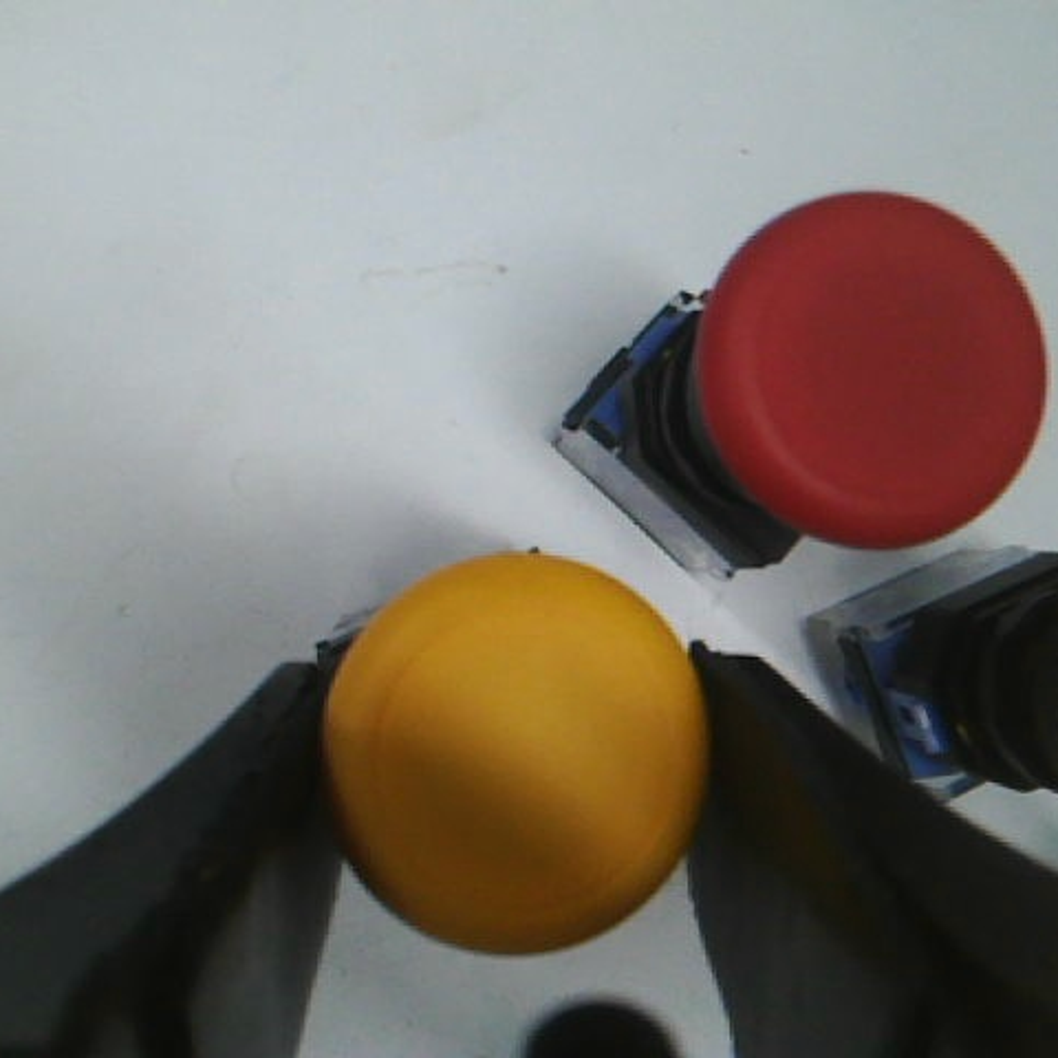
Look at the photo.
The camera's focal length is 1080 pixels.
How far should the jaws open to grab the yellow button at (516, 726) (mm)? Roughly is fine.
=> 38
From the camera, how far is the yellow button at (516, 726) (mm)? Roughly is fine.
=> 105
